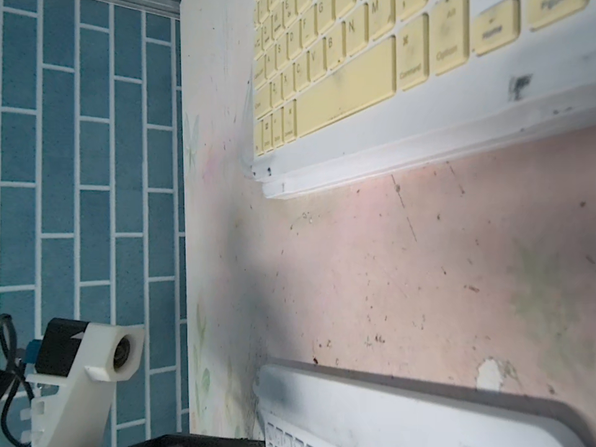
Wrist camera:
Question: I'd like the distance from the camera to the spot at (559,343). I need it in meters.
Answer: 0.096 m.

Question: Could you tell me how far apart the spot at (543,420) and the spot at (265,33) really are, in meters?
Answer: 0.226 m.

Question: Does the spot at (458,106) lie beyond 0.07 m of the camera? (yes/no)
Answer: Yes.

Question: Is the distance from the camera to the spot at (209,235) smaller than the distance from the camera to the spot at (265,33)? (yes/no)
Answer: No.

